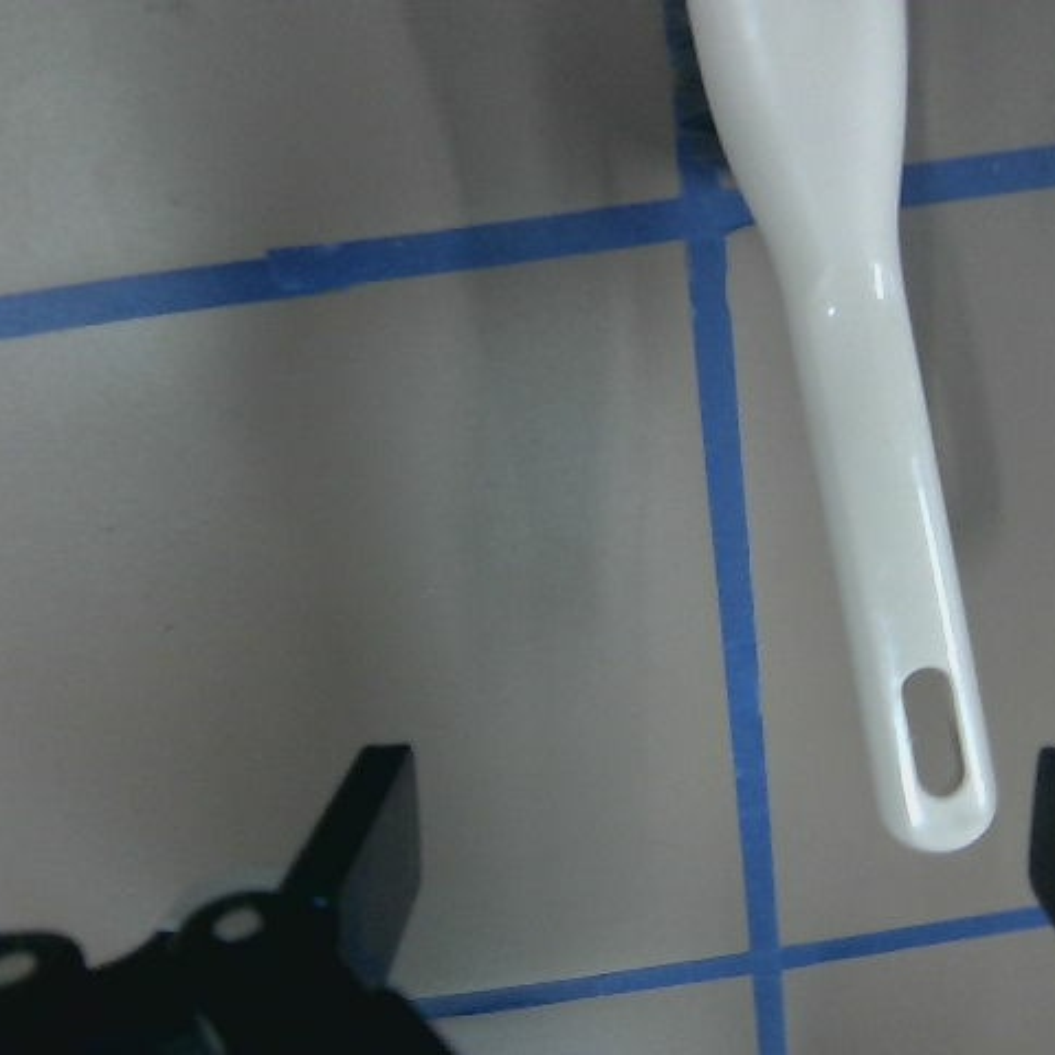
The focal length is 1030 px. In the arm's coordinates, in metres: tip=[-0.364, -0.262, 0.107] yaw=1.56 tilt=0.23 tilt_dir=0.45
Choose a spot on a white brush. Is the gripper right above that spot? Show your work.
White brush: at (803, 75)
Where the gripper would land: (650, 480)
Gap right in the picture ≈ 0.024 m
Gap up in the picture ≈ 0.098 m
Picture right, in the arm's axes = (cos(yaw), sin(yaw)) = (cos(1.56), sin(1.56)) = (0.011, 1.000)
Picture up, in the arm's axes = (-sin(yaw), cos(yaw)) = (-1.000, 0.011)
Move = gap right × picture right + gap up × picture up = 0.024 × (0.011, 1.000) + 0.098 × (-1.000, 0.011) = (-0.098, 0.025) m
Goal = tip + move = (-0.364, -0.262) + (-0.098, 0.025) = (-0.462, -0.237) m
Length of the move = √((-0.098)² + 0.025²) = 0.101 m
Lined up (within 0.02 m)? 0.101 ≥ 0.02, so no
